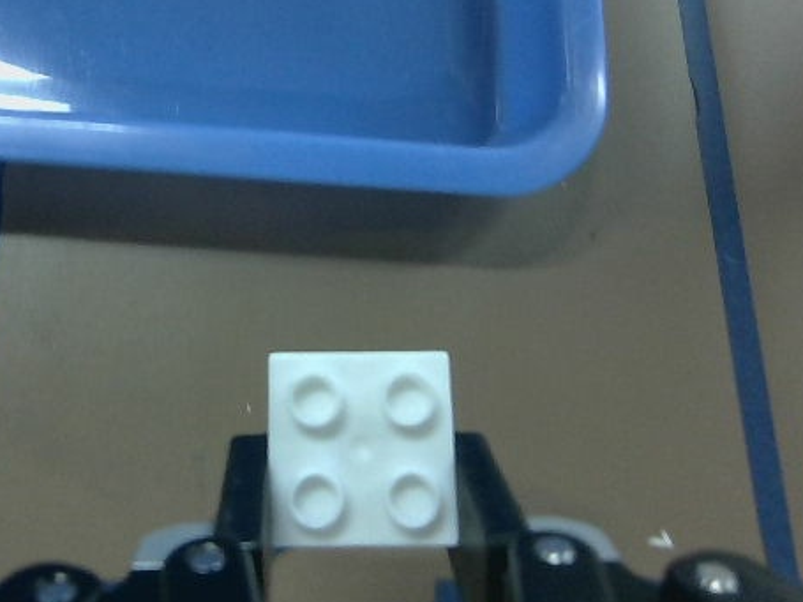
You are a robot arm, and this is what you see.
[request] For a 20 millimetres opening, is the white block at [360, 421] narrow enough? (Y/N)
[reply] N
